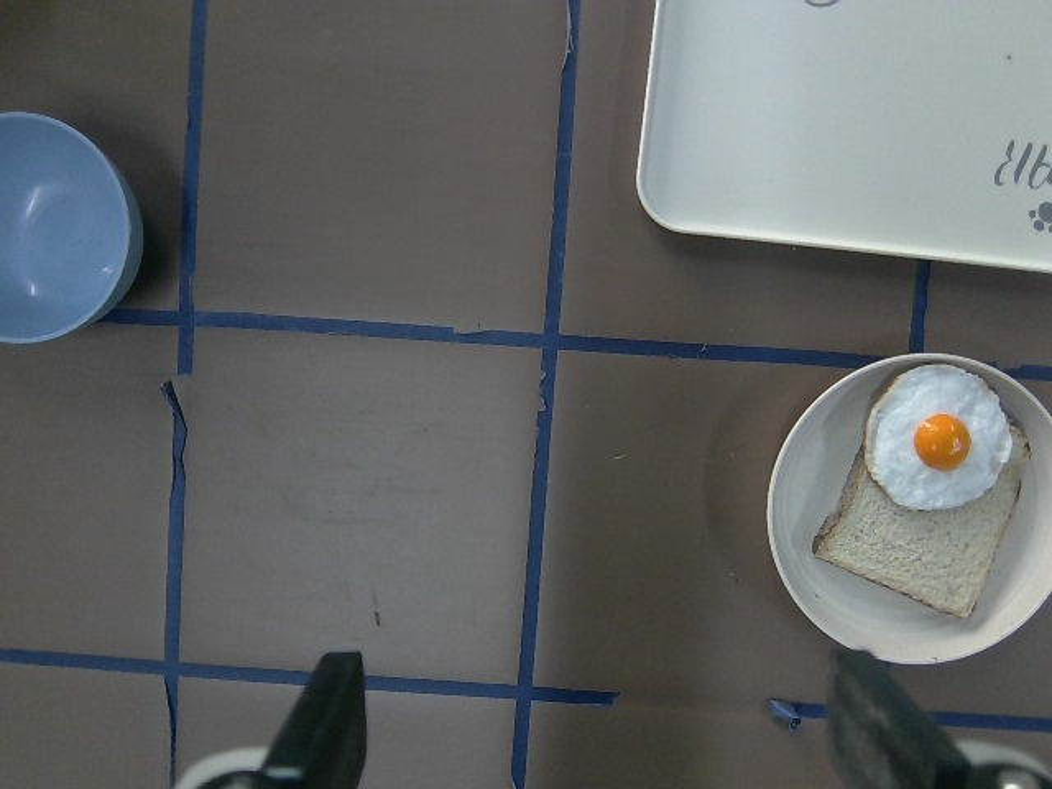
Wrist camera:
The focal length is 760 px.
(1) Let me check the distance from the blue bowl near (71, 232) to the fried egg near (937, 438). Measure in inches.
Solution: 22.4 inches
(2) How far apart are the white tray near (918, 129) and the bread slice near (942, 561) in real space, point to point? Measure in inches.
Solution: 11.0 inches
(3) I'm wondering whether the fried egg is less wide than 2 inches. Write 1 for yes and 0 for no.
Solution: 0
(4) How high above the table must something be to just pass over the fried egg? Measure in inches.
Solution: 1.4 inches
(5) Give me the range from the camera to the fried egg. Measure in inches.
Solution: 18.5 inches
